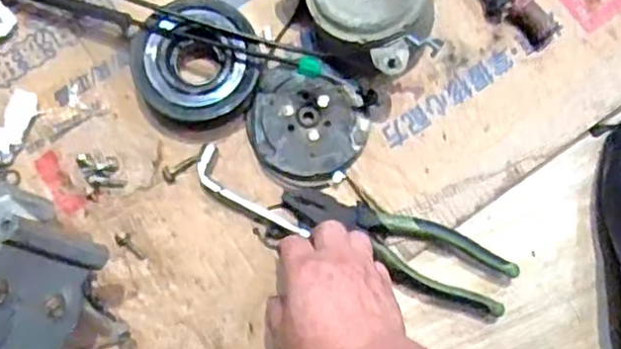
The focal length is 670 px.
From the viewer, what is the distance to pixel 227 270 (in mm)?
562

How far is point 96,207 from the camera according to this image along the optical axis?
22.53 inches

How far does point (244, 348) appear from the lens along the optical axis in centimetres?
55.4

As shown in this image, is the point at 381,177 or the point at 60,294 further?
the point at 381,177

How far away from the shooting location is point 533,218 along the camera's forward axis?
581 mm

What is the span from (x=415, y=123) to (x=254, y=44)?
0.502 ft

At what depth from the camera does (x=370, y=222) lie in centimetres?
54.8

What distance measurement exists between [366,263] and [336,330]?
69mm

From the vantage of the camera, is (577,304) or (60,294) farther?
(577,304)

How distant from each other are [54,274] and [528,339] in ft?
1.24

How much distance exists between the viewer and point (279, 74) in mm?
578

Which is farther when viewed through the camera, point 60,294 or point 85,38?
point 85,38

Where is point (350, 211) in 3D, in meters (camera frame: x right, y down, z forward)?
(0.033, 0.030, 0.553)

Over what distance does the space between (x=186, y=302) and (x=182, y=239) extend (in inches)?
2.02

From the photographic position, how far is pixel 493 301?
0.56 m

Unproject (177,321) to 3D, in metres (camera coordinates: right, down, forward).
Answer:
(-0.108, 0.120, 0.554)

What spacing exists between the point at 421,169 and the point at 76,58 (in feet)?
1.04

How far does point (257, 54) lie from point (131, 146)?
0.440 ft

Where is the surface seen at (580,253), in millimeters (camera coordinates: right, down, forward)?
(232, 68, 577)

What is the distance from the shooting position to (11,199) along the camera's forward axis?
49.2 cm

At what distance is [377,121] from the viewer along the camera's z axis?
58.1 cm
